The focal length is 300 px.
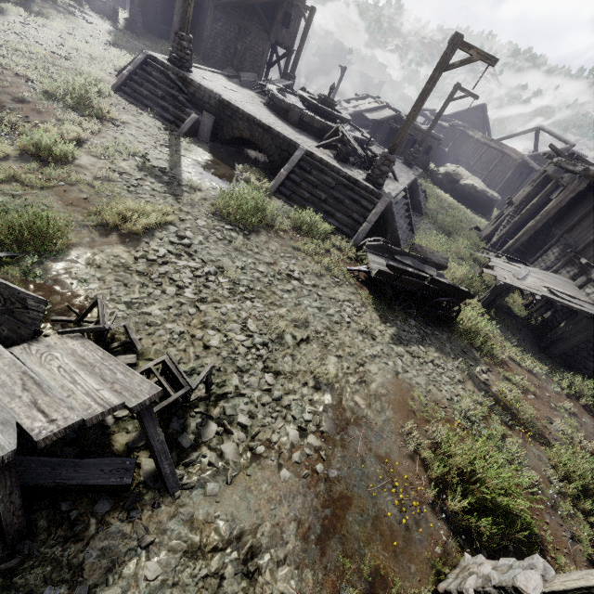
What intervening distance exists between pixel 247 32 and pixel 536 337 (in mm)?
29877

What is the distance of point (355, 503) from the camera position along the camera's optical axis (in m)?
4.14

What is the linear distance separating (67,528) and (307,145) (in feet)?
42.1

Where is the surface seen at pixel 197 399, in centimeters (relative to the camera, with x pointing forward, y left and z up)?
(430, 144, -148)

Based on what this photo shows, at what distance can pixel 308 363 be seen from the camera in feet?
18.6

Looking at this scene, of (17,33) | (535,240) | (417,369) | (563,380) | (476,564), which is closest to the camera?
(476,564)

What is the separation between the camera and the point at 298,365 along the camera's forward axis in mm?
5531

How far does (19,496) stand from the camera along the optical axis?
255 centimetres

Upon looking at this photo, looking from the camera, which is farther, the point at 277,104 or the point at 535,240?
the point at 535,240

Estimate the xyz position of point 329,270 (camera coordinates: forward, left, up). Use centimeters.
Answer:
(855, -92, 76)

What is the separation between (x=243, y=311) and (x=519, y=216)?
16168 mm

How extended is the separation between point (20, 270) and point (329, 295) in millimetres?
5972

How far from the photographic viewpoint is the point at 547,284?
10.7 m

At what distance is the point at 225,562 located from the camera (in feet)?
10.4

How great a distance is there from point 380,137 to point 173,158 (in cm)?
2354

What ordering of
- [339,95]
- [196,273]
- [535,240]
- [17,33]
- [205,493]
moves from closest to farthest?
[205,493] < [196,273] < [17,33] < [535,240] < [339,95]

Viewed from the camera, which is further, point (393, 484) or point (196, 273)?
point (196, 273)

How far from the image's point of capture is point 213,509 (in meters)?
3.45

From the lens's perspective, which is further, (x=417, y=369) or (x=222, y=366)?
(x=417, y=369)

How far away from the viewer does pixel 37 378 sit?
10.1 feet

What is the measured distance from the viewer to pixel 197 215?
25.7ft

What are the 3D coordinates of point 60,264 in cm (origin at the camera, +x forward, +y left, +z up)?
(504, 400, 54)

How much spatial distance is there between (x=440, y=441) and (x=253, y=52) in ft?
104
